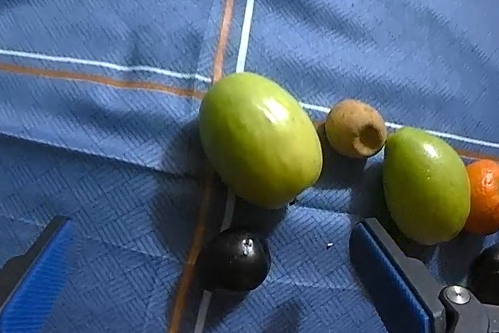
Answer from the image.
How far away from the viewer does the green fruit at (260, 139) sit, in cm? The depth is 11 cm.
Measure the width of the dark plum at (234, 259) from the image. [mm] The dark plum at (234, 259): about 25 mm.
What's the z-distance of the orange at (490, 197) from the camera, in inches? Maybe 5 in.
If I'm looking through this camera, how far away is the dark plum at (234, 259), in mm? Estimated at 110 mm.
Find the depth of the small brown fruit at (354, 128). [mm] 127 mm.
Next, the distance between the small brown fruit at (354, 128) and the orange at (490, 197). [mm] approx 75 mm
